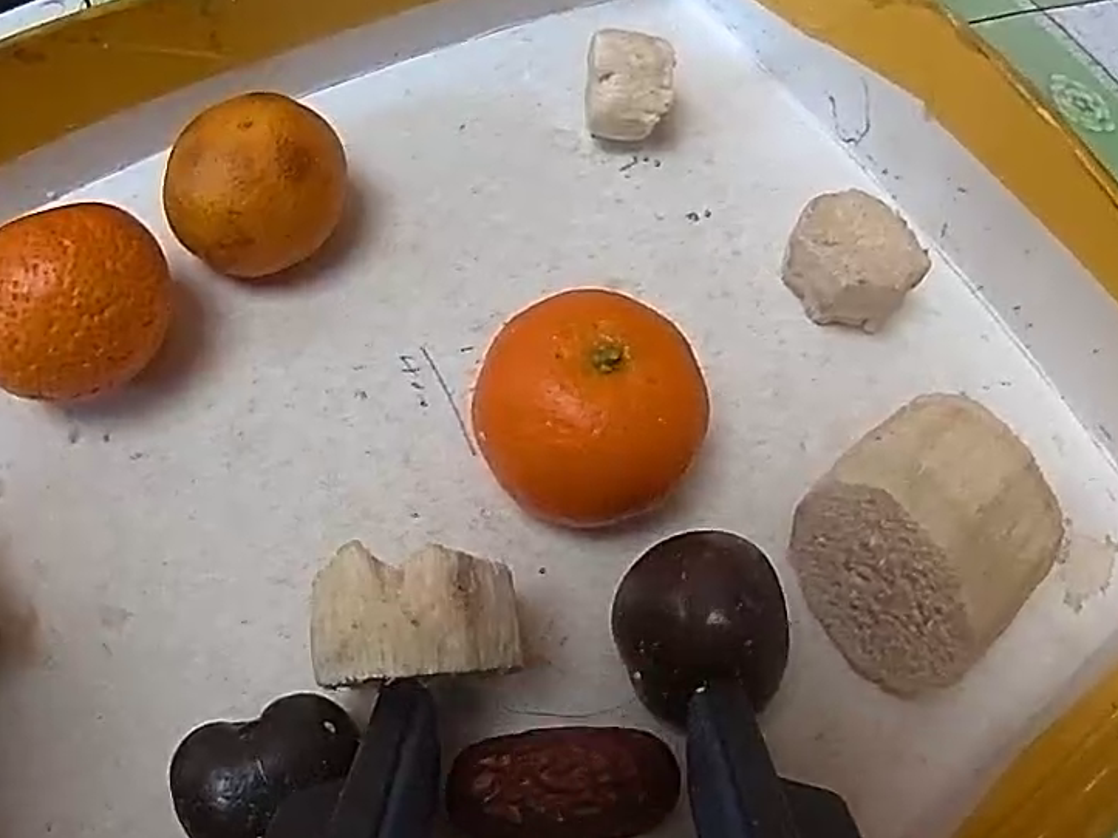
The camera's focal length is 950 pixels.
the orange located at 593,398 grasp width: 3cm
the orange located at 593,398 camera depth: 13cm
